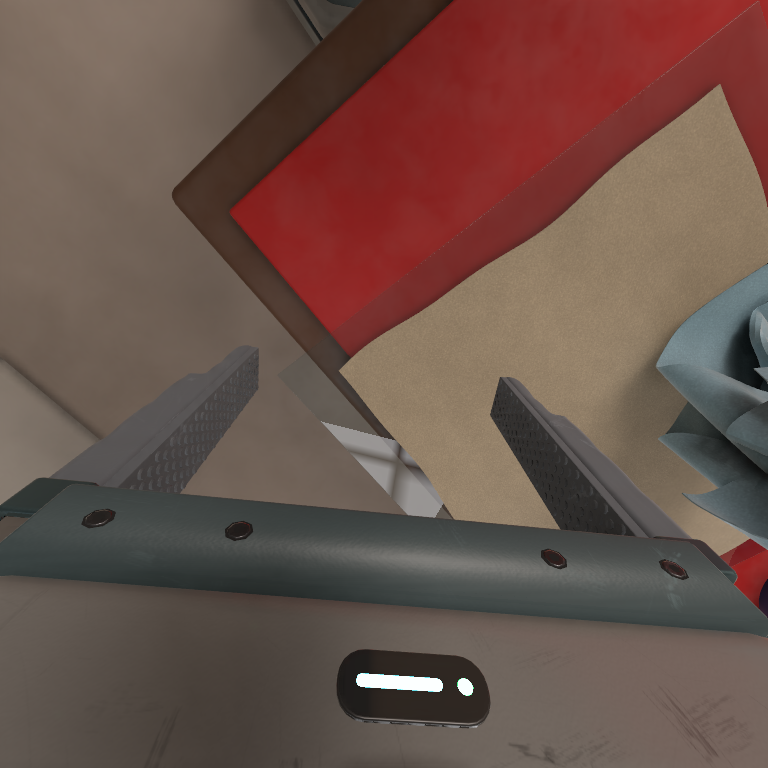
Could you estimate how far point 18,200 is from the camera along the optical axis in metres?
1.005

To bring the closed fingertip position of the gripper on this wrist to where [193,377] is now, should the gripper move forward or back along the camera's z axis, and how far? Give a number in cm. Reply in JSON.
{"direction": "back", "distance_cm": 5.6}

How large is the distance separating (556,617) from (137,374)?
1.379 m

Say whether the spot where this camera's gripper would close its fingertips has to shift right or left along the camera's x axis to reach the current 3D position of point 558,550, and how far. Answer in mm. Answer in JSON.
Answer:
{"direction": "right", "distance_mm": 37}

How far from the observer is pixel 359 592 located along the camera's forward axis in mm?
60

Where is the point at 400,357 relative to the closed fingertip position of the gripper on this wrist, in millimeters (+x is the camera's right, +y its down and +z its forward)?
(21, -28, 206)

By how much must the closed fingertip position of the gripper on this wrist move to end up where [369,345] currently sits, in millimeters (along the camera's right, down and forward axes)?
(-13, -40, 200)

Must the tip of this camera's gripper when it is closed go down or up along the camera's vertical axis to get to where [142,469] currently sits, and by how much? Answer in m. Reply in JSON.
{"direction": "down", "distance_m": 0.023}

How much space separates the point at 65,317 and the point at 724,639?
1.467m

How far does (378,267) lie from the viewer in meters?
0.384

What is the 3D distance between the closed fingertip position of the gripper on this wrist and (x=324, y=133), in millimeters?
264

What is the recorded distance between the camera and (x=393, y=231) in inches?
14.66

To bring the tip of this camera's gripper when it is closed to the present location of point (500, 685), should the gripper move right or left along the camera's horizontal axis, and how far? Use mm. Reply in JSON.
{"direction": "right", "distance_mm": 18}

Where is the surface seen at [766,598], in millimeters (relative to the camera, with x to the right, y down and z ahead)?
(555, 311, 554)

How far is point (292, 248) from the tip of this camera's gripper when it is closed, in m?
0.231

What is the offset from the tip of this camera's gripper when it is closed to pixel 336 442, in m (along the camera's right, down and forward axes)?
(-0.158, 0.198, 1.082)

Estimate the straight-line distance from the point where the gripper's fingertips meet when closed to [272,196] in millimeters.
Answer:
253

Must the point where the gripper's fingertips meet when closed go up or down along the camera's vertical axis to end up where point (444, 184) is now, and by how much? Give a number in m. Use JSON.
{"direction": "up", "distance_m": 0.186}

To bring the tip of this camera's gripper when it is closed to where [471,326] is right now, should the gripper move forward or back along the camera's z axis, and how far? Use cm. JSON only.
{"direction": "forward", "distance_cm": 19.5}

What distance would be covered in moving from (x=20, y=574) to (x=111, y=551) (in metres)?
0.012
